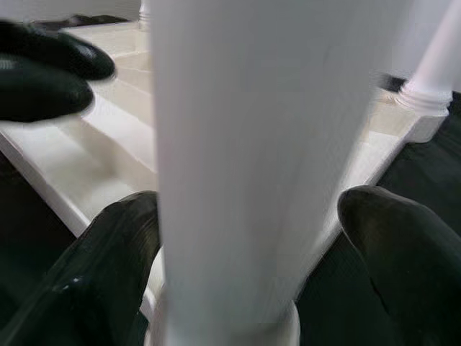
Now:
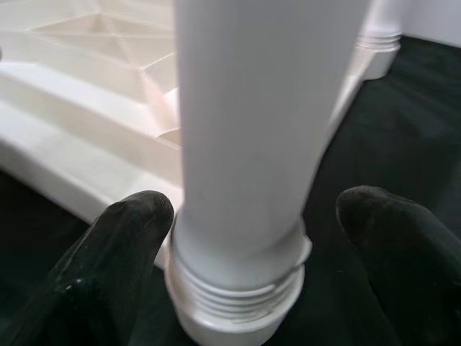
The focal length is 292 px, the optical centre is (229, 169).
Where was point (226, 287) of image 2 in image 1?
out of view
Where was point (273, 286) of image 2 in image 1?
out of view
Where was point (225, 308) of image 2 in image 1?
out of view
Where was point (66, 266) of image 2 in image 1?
on the gripper
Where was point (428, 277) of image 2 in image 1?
on the gripper
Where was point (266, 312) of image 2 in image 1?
out of view
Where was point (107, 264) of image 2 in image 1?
on the gripper
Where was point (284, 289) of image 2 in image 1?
out of view
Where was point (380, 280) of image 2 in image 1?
on the gripper
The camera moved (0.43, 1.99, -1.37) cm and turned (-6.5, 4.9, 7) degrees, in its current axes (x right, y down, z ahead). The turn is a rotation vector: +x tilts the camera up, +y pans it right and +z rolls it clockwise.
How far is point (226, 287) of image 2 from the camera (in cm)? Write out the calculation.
In image 1: out of view, so can't triangulate
Depth ≈ 8.5 cm
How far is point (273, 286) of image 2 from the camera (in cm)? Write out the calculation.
In image 1: out of view, so can't triangulate
Depth ≈ 8.9 cm
